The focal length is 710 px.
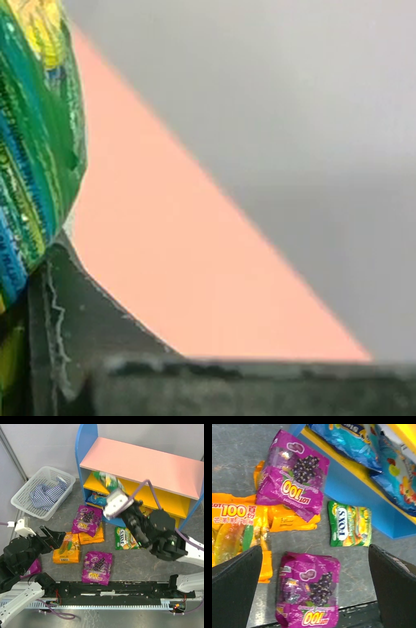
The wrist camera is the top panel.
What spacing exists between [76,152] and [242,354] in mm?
272

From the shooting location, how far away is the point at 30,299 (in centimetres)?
9.4

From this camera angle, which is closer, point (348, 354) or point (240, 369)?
point (240, 369)

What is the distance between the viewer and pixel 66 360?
0.075m

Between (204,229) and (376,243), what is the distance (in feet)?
1.214

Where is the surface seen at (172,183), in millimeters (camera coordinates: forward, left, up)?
(441, 23, 15)

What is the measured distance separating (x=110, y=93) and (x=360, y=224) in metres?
0.370

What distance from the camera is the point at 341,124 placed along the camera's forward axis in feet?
2.328

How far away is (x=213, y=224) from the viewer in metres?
0.442

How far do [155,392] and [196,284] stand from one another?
34.8cm

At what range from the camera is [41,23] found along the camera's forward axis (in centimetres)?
10.6

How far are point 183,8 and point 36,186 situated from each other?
0.598 meters

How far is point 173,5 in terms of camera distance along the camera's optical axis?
26.31 inches

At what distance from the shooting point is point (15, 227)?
0.099 m

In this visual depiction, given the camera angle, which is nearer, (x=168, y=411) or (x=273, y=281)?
(x=168, y=411)

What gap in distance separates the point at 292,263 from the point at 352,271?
57mm

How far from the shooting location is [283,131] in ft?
2.351

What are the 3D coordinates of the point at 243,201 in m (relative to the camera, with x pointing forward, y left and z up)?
(0.753, -0.032, 0.008)

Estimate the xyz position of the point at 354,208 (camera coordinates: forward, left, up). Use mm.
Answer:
(747, -135, 2)

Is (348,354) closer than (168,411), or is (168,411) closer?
(168,411)

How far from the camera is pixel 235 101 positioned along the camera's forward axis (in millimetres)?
706
